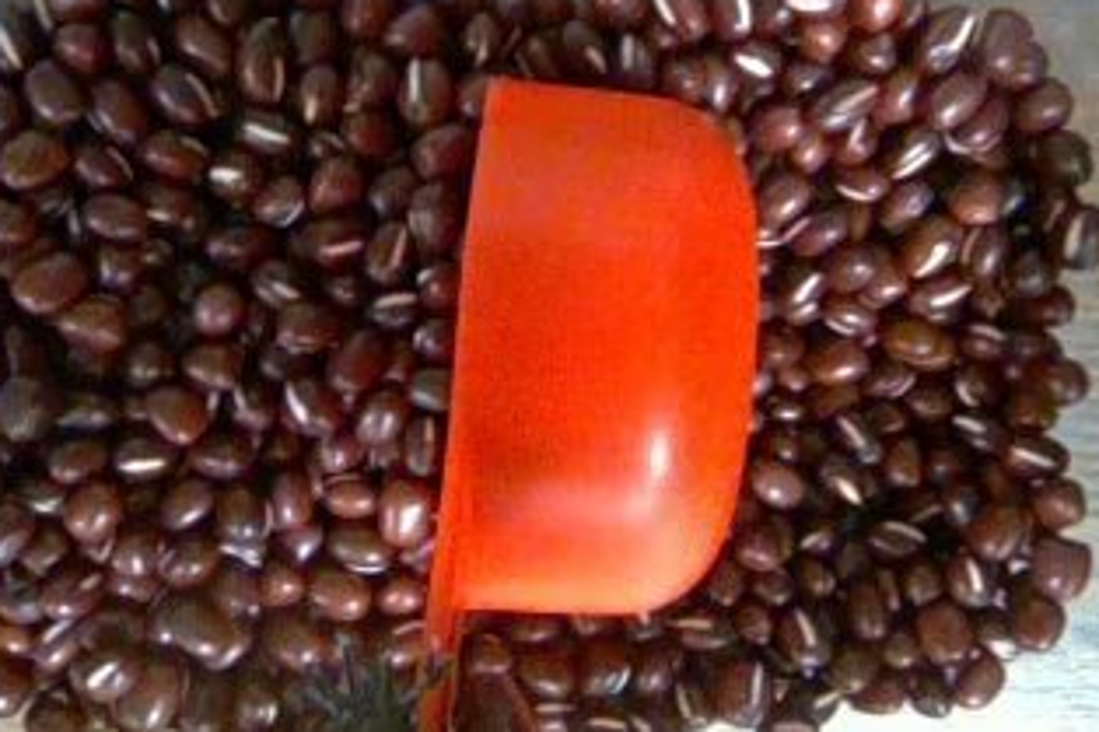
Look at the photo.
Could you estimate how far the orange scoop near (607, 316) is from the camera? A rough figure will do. 4 in
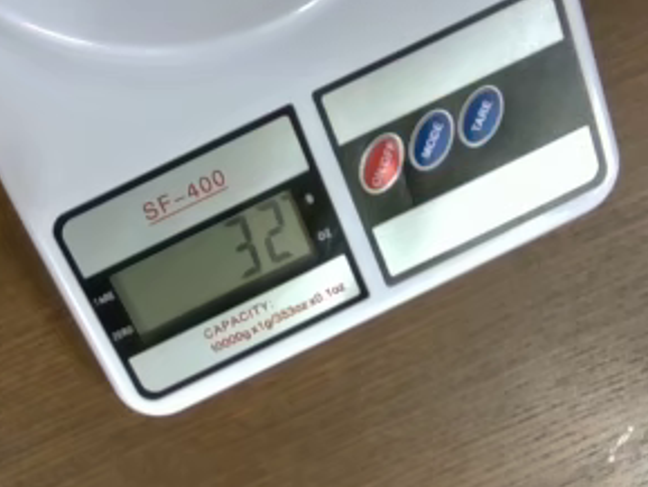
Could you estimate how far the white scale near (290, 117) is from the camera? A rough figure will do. 7 in
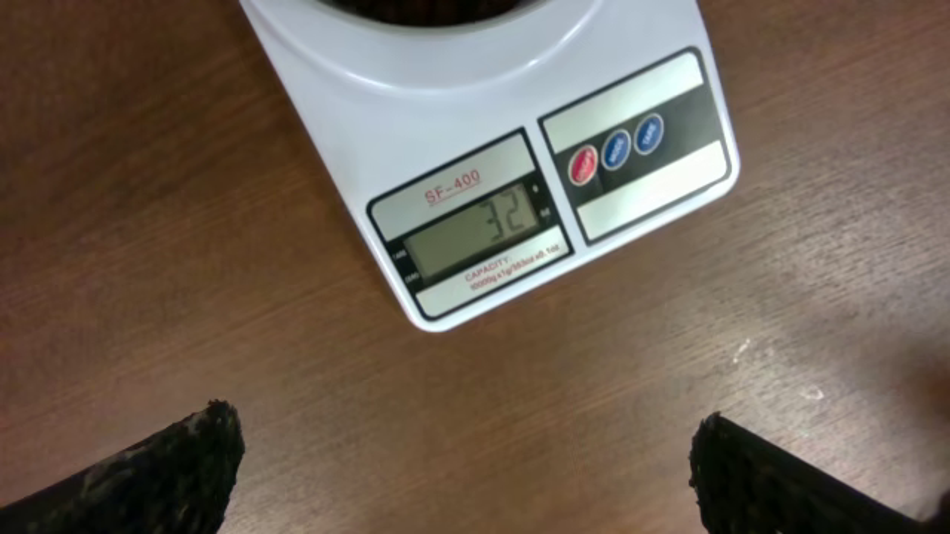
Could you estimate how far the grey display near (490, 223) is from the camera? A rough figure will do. 7 in
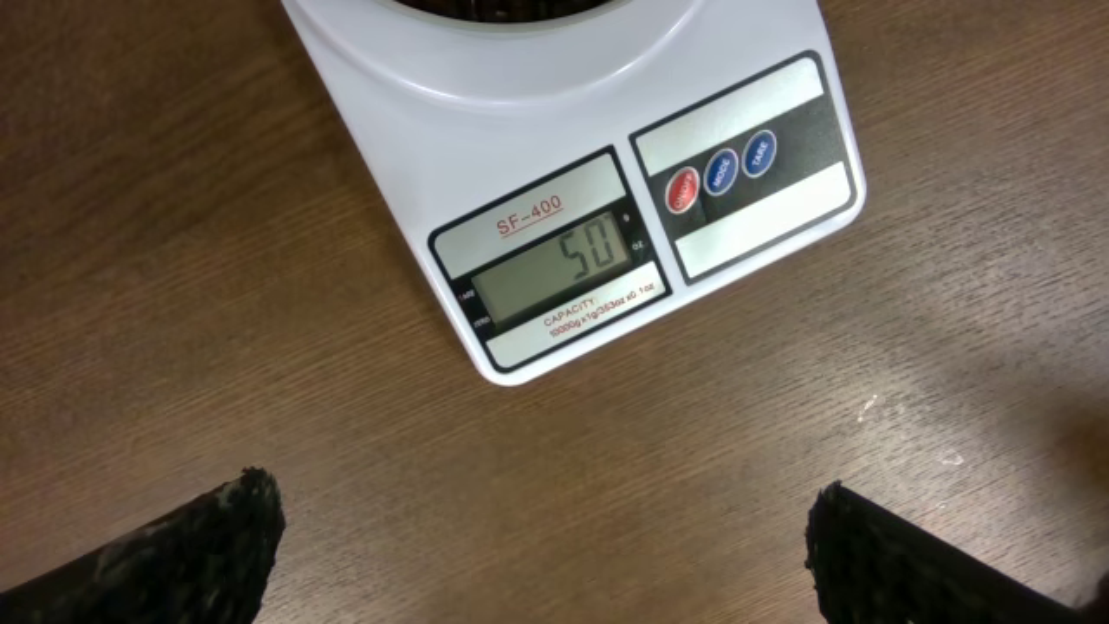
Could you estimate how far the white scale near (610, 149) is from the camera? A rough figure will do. 7 in
